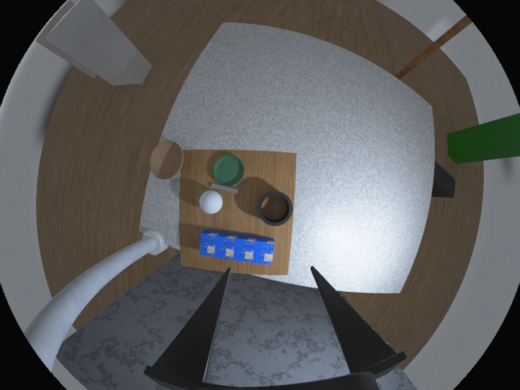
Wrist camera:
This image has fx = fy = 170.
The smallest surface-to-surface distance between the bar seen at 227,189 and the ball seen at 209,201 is 1.4 cm.
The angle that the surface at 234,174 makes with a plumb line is 90°.
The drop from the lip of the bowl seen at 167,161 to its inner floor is 3.3 cm.
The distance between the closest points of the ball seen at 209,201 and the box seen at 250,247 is 5.7 cm.
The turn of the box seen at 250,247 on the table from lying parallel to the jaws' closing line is 7°.
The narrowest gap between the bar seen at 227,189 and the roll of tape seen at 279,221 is 6.9 cm.
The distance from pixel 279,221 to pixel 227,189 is 17.6 cm.
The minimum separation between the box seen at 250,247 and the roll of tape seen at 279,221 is 4.7 cm.
